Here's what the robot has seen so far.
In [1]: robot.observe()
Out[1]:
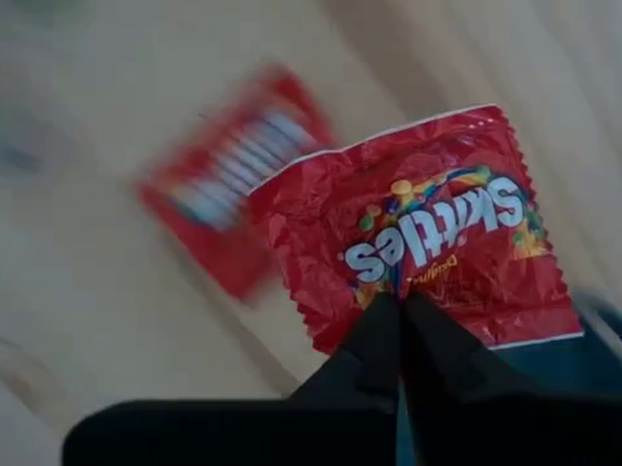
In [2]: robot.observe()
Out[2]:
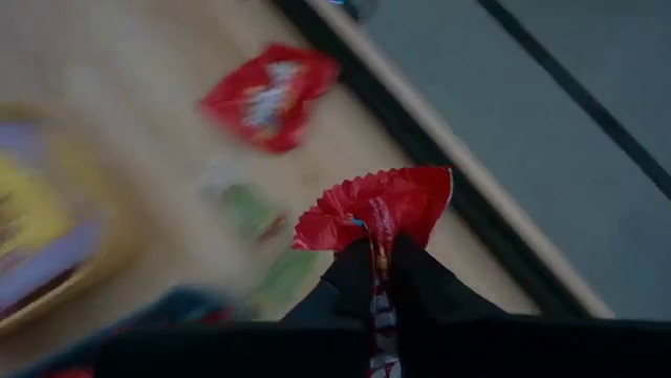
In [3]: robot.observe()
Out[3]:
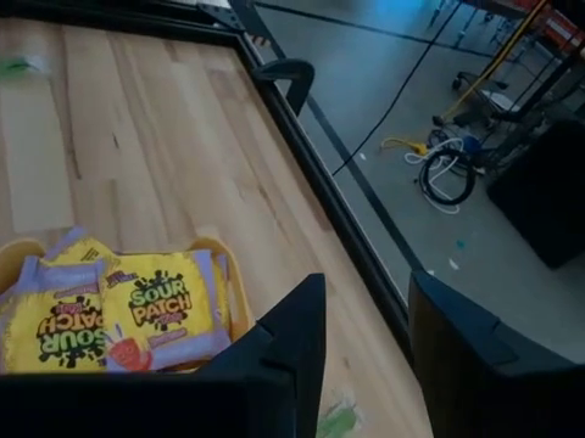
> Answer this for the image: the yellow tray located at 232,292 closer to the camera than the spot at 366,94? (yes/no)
yes
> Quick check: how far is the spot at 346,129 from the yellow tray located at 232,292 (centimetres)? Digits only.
200.8
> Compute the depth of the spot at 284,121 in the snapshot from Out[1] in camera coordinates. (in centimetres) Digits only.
18.4
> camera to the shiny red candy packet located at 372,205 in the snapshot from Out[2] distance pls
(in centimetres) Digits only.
10.1
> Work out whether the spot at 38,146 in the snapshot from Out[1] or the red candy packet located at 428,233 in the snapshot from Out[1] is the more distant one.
spot at 38,146 in the snapshot from Out[1]
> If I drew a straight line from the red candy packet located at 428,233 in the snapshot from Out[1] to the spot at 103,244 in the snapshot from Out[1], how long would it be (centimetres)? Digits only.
14.0
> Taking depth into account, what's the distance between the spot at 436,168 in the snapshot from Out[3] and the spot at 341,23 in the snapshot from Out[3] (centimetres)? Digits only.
166.8
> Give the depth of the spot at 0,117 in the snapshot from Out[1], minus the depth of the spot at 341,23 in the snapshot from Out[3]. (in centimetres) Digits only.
-302.1
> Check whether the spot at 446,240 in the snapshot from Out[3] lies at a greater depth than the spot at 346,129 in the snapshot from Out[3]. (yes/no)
no
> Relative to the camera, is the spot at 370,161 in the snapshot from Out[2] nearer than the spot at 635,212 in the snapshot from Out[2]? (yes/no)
yes
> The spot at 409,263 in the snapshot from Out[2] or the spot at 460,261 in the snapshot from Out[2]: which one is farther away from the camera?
spot at 460,261 in the snapshot from Out[2]
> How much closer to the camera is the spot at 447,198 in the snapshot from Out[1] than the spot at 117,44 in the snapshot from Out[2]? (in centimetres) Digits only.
13.7
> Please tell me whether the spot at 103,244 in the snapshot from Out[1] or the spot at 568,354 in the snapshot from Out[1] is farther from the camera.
spot at 568,354 in the snapshot from Out[1]
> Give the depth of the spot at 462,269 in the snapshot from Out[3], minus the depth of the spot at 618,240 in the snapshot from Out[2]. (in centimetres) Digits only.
86.2
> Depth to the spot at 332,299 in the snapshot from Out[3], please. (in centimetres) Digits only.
39.1
